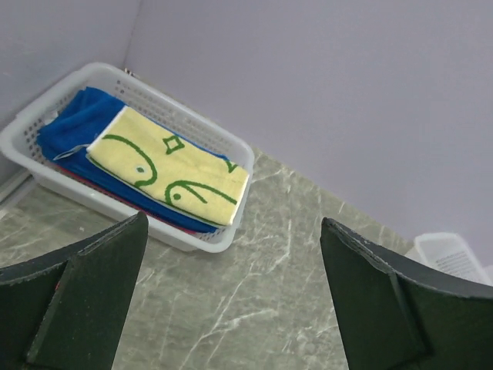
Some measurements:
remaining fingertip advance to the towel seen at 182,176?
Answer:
24.6cm
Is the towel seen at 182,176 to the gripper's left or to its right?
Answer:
left
